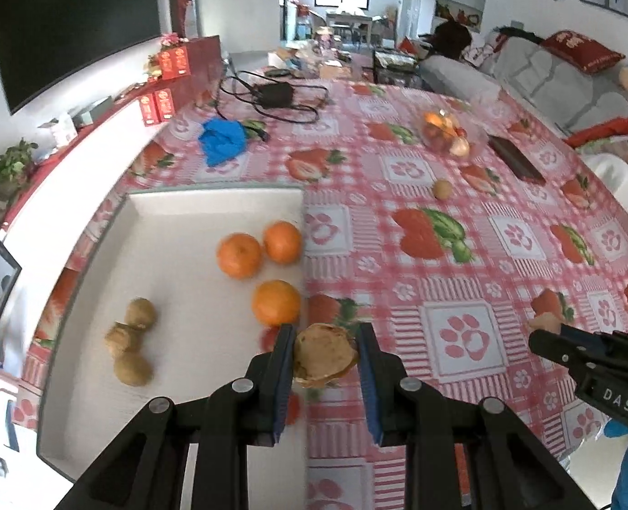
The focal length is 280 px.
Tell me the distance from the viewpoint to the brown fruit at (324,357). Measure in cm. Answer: It's 11.0 centimeters away.
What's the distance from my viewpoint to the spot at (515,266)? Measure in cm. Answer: The depth is 24.8 centimeters.
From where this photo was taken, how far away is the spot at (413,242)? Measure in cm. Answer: Close to 26.7 centimeters.
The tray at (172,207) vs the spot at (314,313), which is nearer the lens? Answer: The spot at (314,313), it seems.
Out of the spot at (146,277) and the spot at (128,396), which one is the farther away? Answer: The spot at (146,277) is deeper.
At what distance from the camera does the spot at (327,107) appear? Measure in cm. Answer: 50.0 centimeters, roughly.
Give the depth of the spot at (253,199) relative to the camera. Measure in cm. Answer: About 27.6 centimeters.
